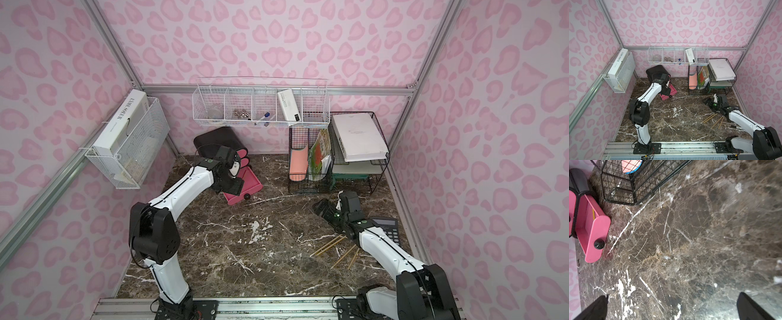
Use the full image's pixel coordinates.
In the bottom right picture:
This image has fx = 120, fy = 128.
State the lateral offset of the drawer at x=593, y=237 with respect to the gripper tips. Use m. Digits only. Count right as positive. -0.226
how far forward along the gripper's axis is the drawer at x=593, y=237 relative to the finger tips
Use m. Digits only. 0.263
